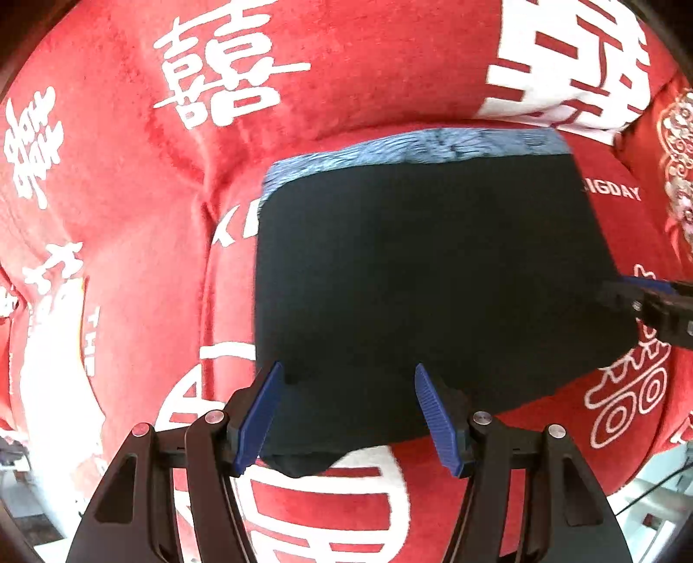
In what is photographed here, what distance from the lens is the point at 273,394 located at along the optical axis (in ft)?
0.334

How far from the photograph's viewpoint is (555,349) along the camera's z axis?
0.384 ft

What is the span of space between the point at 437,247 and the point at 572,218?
11.3 cm

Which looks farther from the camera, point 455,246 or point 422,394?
point 455,246

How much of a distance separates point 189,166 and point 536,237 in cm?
37.1

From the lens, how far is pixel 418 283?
0.142 meters

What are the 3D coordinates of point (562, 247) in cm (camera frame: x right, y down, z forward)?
(14.1, -3.1, 13.3)

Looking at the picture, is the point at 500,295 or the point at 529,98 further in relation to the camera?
the point at 529,98

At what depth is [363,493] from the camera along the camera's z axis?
16.1 centimetres

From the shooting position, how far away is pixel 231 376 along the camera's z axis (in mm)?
222

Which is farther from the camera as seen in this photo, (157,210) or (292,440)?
(157,210)

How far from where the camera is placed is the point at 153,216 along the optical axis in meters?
0.300

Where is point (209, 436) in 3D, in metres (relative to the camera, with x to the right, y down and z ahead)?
(-0.040, 0.041, 0.062)

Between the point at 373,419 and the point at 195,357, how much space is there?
7.99 inches

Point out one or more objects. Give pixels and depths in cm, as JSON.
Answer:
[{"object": "red blanket", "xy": [355, 78], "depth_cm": 19.9}]

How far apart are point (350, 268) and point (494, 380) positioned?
0.327ft

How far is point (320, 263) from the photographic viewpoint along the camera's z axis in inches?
6.02

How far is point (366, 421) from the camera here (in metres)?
0.123
